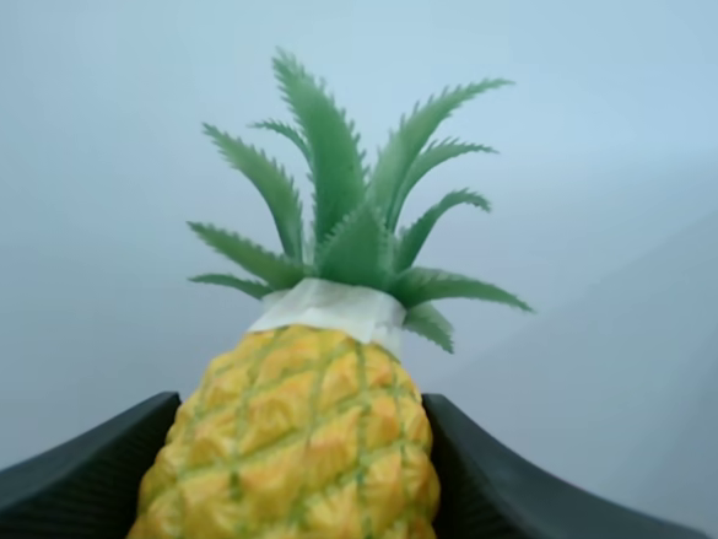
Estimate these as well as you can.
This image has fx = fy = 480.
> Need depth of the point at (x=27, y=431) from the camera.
37.0 centimetres
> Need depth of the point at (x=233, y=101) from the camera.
34.6 centimetres
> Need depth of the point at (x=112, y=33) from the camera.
33.3 centimetres
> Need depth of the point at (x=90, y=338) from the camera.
36.3 centimetres
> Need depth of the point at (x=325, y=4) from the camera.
33.9 centimetres
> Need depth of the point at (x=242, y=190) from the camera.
35.3 centimetres
